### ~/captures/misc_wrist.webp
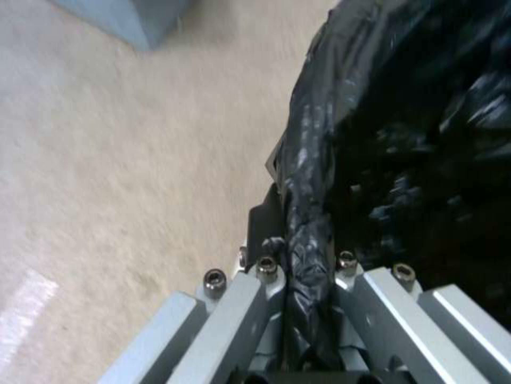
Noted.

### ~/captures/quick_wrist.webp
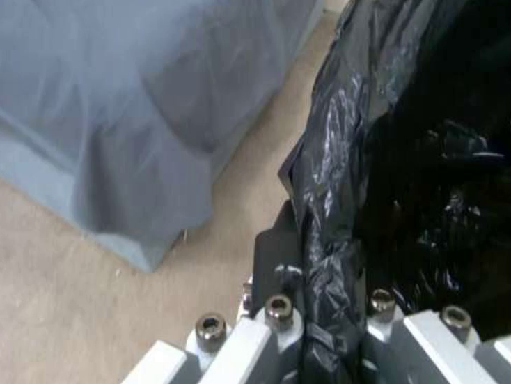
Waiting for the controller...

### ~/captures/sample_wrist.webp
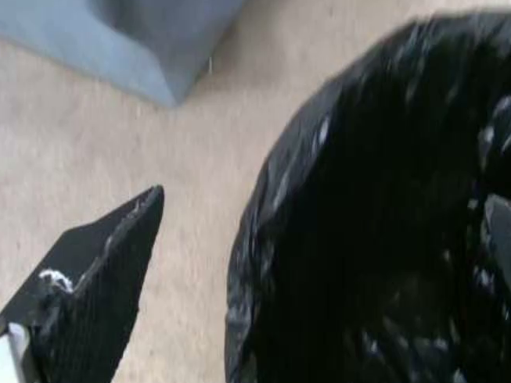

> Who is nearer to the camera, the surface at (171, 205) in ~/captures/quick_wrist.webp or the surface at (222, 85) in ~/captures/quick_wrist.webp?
surface at (171, 205) in ~/captures/quick_wrist.webp
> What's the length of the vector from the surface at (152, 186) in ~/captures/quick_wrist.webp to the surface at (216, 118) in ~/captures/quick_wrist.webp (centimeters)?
14.6
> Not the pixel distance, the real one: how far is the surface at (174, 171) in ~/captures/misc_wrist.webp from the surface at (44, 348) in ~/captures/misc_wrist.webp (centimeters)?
25.1
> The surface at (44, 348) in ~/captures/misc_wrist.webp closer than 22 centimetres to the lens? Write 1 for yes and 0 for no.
0
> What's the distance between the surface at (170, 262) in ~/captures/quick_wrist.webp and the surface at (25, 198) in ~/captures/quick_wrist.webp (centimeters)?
34.3
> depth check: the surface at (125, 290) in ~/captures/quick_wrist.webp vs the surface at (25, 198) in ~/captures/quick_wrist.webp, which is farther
surface at (25, 198) in ~/captures/quick_wrist.webp
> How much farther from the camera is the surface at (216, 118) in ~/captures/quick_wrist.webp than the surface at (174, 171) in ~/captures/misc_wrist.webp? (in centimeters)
8.5
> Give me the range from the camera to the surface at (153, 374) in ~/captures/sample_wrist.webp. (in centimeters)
41.7
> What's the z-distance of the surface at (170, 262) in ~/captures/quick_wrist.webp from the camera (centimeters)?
59.4
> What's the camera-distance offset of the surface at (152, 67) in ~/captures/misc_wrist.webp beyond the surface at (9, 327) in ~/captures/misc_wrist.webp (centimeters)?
18.2
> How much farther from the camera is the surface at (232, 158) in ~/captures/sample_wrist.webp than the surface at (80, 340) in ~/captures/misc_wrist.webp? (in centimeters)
19.6
